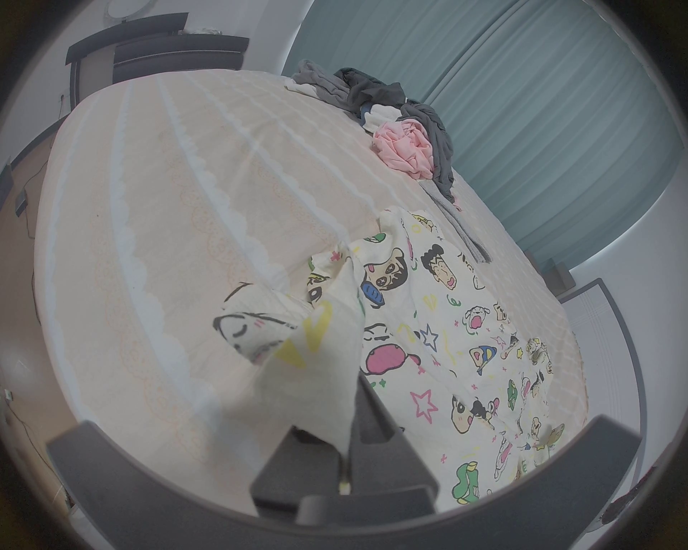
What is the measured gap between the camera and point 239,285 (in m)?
0.110

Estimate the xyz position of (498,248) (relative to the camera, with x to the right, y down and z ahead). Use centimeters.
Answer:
(53.6, -9.2, 52.0)

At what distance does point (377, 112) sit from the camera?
378 millimetres

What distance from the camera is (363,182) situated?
24.6 centimetres

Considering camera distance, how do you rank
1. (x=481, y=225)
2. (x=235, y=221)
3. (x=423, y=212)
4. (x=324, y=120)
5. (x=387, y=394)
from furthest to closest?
(x=481, y=225)
(x=324, y=120)
(x=423, y=212)
(x=235, y=221)
(x=387, y=394)

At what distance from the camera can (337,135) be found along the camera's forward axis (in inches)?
12.02

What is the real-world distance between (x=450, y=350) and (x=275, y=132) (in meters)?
0.351

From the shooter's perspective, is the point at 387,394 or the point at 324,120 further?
the point at 324,120

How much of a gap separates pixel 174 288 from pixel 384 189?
0.279 m

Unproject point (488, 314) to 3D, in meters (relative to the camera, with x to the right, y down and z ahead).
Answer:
(0.208, 0.056, 0.222)

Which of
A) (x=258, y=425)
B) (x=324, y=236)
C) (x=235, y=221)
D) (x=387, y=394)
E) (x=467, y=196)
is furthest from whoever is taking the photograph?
(x=467, y=196)

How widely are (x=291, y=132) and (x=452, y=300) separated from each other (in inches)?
12.91

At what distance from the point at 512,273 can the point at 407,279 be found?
0.599 m

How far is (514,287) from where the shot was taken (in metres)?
0.411

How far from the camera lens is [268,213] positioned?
14.5cm

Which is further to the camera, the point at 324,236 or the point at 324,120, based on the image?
the point at 324,120

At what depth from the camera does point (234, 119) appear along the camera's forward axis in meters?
0.191

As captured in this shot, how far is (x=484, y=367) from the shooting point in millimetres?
180

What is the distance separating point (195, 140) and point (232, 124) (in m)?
0.069

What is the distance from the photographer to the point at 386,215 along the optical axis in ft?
0.664

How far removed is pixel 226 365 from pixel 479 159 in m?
1.638

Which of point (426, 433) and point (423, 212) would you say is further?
point (423, 212)

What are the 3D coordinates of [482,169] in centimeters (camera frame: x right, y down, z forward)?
(100.2, -76.5, 103.0)
